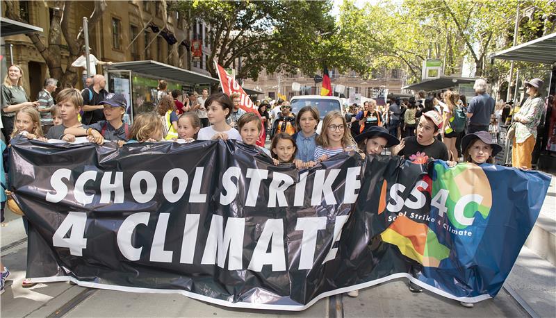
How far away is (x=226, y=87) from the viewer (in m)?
6.33

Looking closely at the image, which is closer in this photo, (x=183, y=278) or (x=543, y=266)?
(x=183, y=278)

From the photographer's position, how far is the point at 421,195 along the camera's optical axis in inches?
136

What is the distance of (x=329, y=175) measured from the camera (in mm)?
3322

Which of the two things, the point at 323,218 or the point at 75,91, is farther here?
the point at 75,91

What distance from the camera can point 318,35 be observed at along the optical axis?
26812 mm

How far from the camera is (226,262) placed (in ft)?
10.5

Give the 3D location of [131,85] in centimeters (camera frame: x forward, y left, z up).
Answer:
(1164, 436, 220)

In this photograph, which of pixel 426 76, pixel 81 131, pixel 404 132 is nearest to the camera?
pixel 81 131

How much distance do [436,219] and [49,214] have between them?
3.37 m

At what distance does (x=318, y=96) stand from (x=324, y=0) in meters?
16.1

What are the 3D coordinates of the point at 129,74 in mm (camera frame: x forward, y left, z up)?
(11625, 4399, 2504)

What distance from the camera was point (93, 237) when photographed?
339 centimetres

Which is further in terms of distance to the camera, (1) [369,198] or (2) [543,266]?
(2) [543,266]

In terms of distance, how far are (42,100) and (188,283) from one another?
19.4ft

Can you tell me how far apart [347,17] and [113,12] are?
1681cm

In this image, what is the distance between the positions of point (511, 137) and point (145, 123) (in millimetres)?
6586

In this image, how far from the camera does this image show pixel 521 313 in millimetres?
3176

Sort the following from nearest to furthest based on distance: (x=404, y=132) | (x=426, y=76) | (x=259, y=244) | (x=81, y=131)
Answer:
(x=259, y=244), (x=81, y=131), (x=404, y=132), (x=426, y=76)

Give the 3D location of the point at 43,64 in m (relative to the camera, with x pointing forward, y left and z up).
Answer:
(20.56, 12.30, 4.98)

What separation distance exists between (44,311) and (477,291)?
3.49 metres

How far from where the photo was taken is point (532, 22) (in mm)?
15492

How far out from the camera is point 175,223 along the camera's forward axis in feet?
11.0
